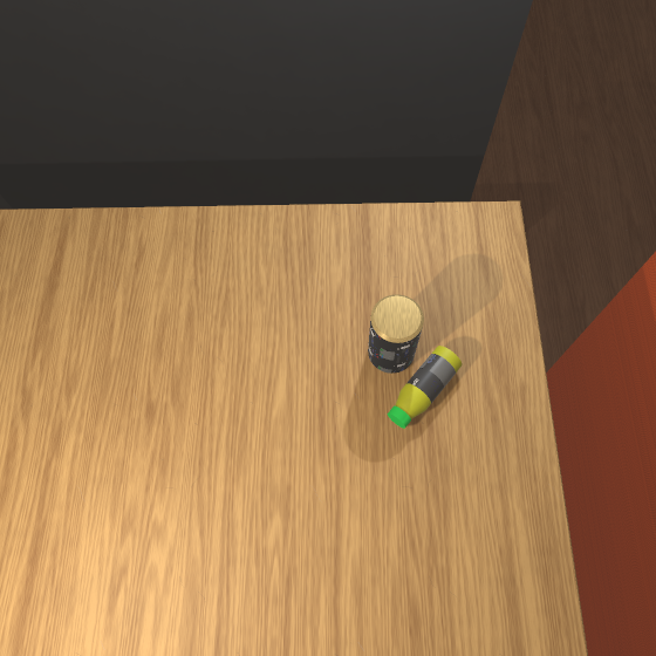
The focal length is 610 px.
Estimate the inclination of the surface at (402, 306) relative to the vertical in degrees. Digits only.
90
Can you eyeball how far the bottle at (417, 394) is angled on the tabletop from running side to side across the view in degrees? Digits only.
50
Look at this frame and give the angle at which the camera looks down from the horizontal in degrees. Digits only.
66
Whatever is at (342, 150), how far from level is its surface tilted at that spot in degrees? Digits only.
90
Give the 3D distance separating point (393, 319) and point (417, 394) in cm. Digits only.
11
